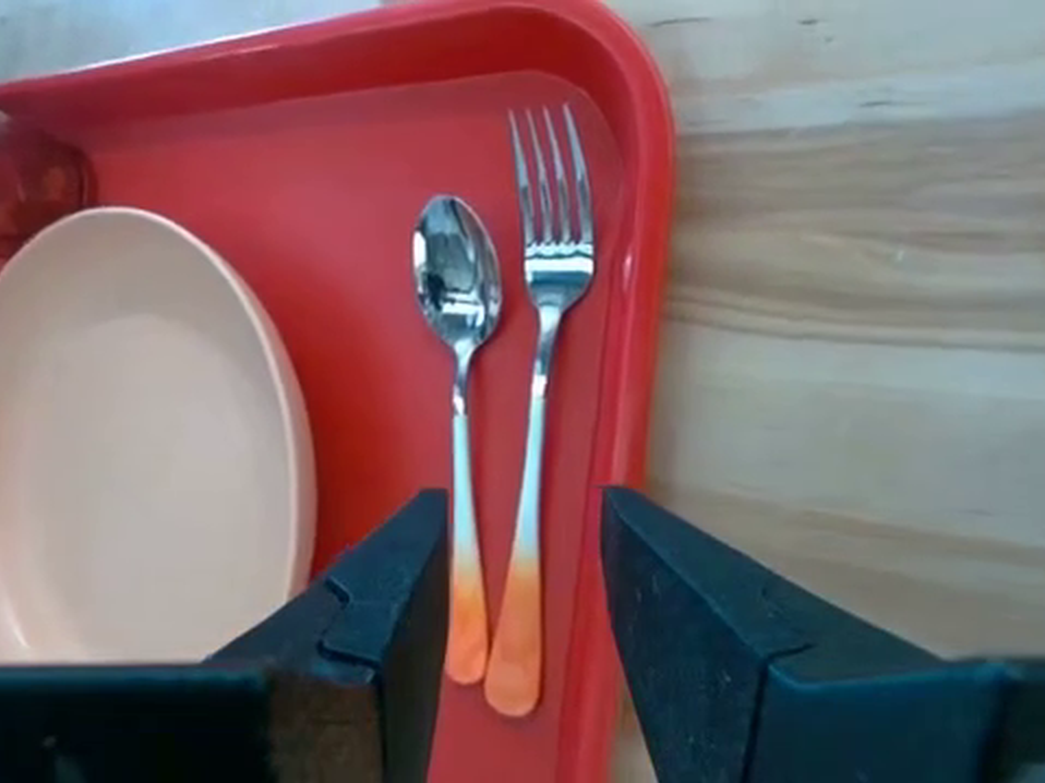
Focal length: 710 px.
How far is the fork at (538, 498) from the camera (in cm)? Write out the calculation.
Physical span ≈ 20.6 cm
Edge pixels: (529, 712), (554, 128)
Apparent span = √((554 - 529)² + (712 - 128)²) = 585 px
Depth = focal length · physical span / apparent span = 710 · 20.6 / 585 = 25.0 cm
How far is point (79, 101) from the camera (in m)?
0.362
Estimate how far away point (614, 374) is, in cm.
21.6
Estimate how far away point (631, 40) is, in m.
0.218
